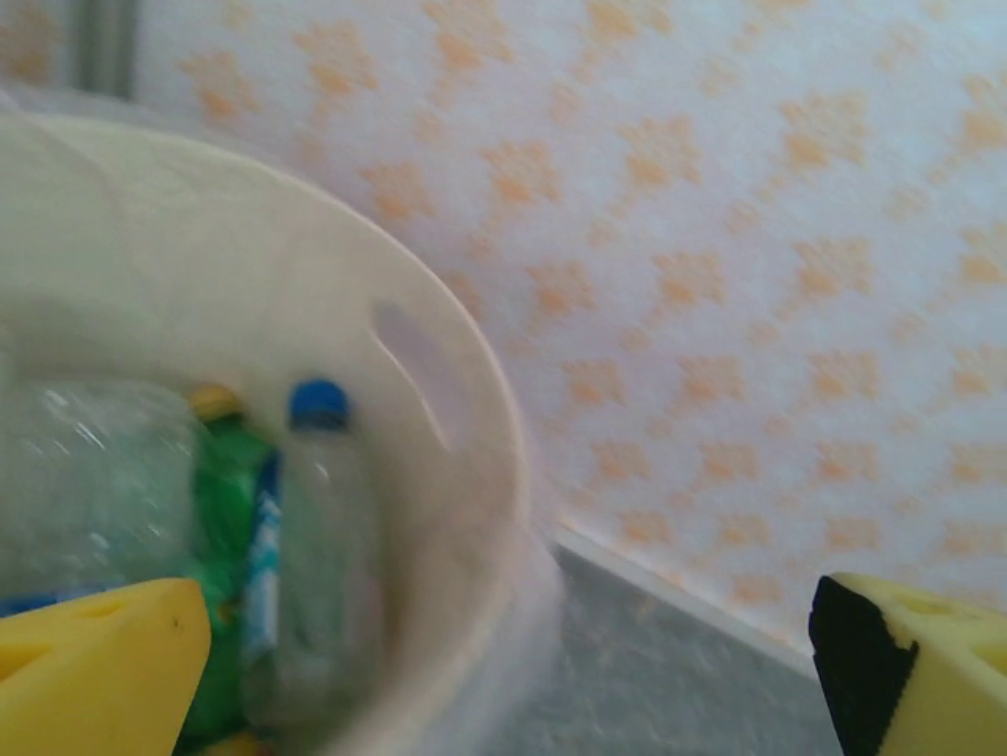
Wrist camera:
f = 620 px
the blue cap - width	31 mm
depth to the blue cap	332 mm
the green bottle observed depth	339 mm
